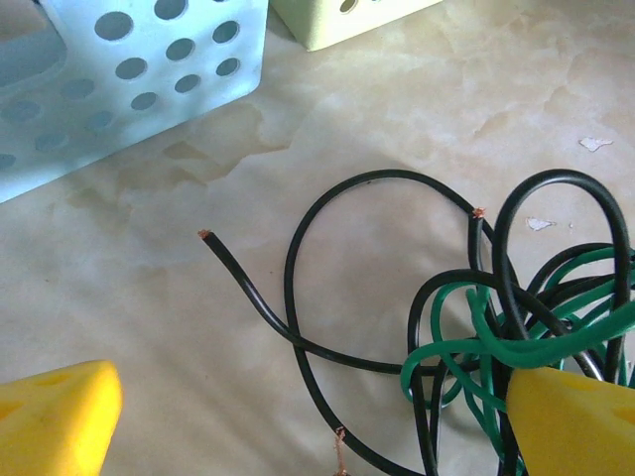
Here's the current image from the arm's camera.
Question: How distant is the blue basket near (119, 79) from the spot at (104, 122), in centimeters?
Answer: 1.8 centimeters

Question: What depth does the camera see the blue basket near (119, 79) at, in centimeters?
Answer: It's roughly 10.7 centimeters from the lens.

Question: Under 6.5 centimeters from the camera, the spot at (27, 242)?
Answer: No.

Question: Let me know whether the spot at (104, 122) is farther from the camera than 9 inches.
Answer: No.

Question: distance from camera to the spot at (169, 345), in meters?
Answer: The camera is 0.124 meters from the spot at (169, 345).

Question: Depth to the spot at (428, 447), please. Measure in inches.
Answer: Depth: 4.5 inches.

